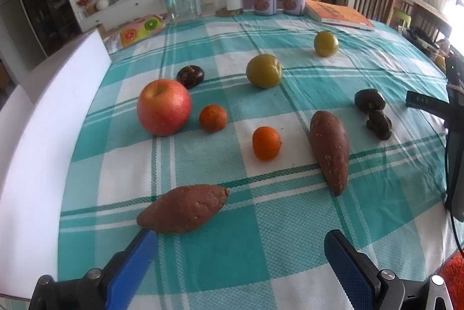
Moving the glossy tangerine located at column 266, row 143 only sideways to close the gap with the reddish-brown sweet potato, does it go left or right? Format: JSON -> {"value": "left"}
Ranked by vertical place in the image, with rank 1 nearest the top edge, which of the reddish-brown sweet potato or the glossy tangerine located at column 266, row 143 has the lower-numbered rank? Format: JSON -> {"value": "the glossy tangerine"}
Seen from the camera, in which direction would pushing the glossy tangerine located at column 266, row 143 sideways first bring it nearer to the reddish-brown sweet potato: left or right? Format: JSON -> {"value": "left"}
